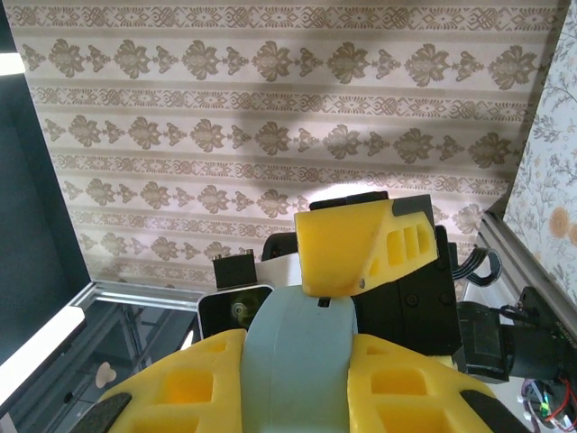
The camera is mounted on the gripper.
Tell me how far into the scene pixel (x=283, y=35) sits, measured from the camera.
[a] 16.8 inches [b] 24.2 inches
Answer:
b
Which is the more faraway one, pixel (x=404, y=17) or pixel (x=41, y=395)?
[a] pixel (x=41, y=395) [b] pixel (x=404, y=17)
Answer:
a
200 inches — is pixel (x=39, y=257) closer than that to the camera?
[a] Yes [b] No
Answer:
a
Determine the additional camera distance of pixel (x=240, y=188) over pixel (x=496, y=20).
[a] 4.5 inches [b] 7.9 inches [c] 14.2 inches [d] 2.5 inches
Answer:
b
